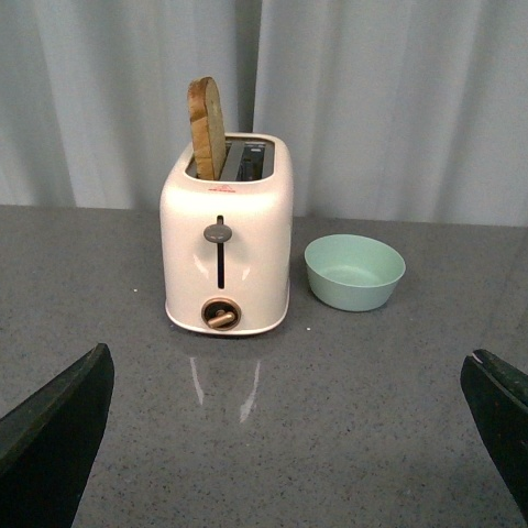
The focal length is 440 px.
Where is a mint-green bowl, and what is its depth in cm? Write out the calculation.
Location: (353, 270)
Opposite edges: (308, 272), (403, 272)
Span in the image = 403 - 308 = 95 px
Physical span ≈ 11.2 cm
Distance = focal length · physical span / span in the image = 440 · 11.2 / 95 = 51.9 cm
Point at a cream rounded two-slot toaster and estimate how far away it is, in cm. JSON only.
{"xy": [227, 226], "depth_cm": 37.8}
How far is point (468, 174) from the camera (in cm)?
67.9
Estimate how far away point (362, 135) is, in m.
0.65
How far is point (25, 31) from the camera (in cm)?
59.9
